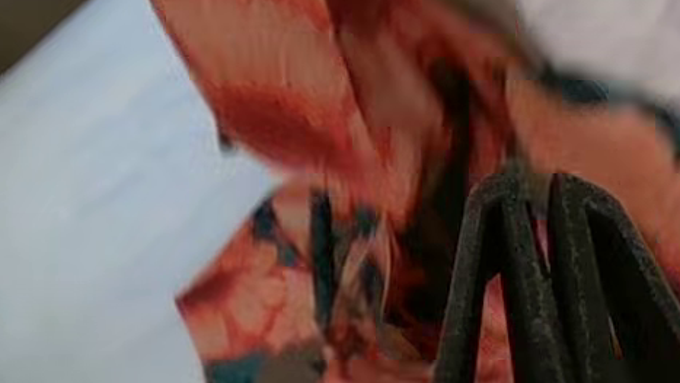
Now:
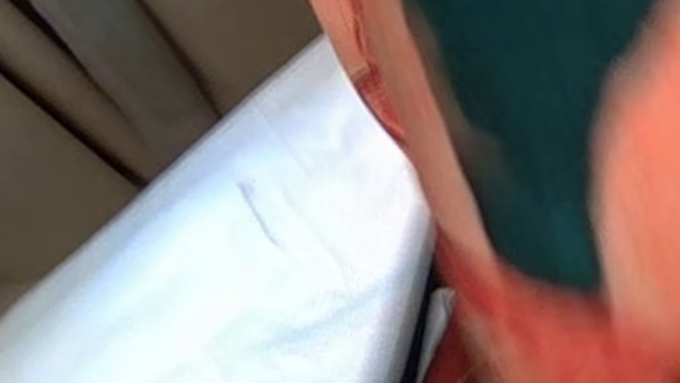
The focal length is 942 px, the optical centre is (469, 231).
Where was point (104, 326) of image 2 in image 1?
[43, 93]
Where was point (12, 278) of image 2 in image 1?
hidden
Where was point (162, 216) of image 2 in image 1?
out of view
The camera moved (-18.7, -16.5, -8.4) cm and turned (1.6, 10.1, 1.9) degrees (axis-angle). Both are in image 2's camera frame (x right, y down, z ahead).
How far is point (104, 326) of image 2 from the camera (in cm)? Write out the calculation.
Same point in image 1: (43, 93)
Lens distortion: small
Without the rotation = (43, 93) rotated by (-1.6, -10.1, -1.9) degrees = (-179, 125)
Parallax in x = -179 - 104 = -283 px
Pixels from centre = -179 - 469 = -648 px
Depth = (focal length · move right - pixels from centre · move ahead) / parallax = (942 · (-18.7) - (-648) · (-8.4)) / (-283) = (-17615.4 - 5443.2) / (-283) = -23058.6 / (-283) = 81.5 cm
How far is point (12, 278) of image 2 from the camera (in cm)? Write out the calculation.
Same point in image 1: hidden, so can't triangulate
Estimated depth ≈ 158.0 cm
